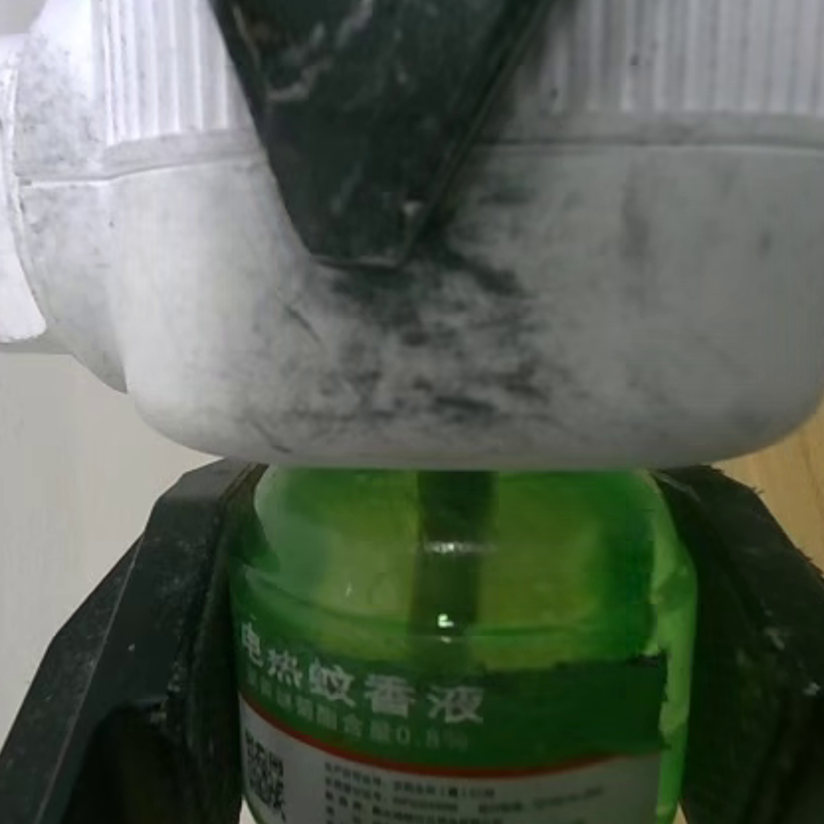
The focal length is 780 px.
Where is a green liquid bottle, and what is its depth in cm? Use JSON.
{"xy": [452, 692], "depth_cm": 5.6}
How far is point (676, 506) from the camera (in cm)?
7.5
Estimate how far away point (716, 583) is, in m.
0.067
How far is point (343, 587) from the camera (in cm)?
6.0
